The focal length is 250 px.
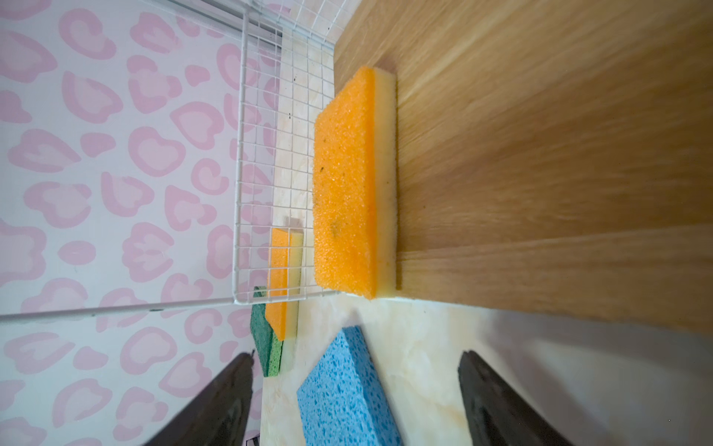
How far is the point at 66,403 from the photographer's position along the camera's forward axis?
0.360 metres

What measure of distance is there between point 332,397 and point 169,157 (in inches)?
16.72

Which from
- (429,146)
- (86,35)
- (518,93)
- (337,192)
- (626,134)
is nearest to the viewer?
(626,134)

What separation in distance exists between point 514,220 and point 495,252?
0.013 m

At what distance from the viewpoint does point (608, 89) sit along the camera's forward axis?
67 millimetres

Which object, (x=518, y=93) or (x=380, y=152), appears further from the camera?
(x=380, y=152)

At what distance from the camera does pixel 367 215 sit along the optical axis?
0.126 m

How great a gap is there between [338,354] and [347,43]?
21.9cm

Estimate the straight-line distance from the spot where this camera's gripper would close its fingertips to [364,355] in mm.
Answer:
82

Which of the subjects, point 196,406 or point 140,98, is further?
point 140,98

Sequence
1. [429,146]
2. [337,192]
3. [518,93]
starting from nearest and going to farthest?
[518,93], [429,146], [337,192]

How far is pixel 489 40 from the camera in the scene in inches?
3.78

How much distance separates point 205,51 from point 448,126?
48.9cm

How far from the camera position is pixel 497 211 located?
0.299ft

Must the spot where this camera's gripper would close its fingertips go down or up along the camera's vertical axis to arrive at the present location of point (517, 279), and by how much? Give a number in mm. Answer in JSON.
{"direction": "up", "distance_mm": 33}

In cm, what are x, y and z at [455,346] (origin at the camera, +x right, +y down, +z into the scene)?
(4.8, 5.4, 11.8)

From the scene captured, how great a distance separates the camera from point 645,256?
6.1 centimetres

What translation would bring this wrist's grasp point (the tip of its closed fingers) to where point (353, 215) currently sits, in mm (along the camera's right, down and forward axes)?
(1, -55, 42)

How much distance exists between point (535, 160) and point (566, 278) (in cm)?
3.6

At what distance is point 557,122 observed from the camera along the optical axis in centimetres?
7.7

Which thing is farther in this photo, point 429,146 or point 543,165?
point 429,146

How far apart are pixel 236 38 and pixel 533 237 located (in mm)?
548

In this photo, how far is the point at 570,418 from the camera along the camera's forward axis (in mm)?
82

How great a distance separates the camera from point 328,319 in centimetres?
22.7

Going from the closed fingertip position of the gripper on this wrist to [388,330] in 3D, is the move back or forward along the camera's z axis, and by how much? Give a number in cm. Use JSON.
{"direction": "forward", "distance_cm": 6.4}

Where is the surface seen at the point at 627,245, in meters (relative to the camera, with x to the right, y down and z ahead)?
(0.070, 0.005, 0.064)

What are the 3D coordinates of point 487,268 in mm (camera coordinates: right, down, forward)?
(50, 16, 94)
